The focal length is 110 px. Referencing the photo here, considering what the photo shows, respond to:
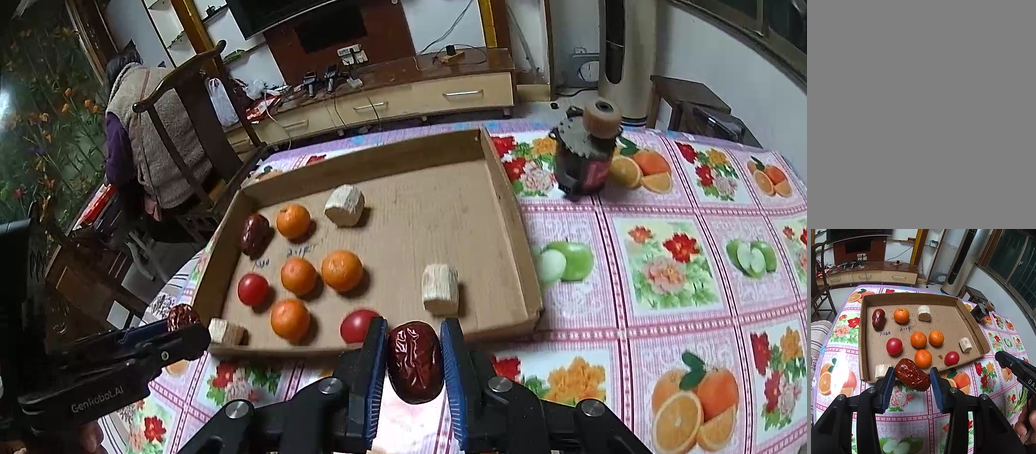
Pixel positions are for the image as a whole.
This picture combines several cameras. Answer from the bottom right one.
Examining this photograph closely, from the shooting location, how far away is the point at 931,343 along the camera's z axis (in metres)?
0.231

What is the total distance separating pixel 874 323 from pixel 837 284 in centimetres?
197.0

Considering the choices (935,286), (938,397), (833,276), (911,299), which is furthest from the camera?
(935,286)

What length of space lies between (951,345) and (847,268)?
80.07 inches

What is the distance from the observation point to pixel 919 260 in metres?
1.566

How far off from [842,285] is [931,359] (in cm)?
215.8

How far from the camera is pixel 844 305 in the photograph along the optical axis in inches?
9.23

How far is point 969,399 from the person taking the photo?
0.069m

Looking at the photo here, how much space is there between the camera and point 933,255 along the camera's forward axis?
1.488 m

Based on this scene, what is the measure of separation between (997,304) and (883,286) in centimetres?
156.4

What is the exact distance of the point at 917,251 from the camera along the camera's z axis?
140.6 cm

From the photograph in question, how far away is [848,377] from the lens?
0.150 metres

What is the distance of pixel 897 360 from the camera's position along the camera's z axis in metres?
0.199

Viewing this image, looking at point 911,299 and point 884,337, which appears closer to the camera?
point 884,337

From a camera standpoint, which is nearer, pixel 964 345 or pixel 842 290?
pixel 964 345

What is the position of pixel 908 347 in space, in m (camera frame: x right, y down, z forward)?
(-0.032, 0.012, 0.220)

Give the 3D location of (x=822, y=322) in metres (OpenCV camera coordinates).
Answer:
(-0.532, -0.105, 0.373)
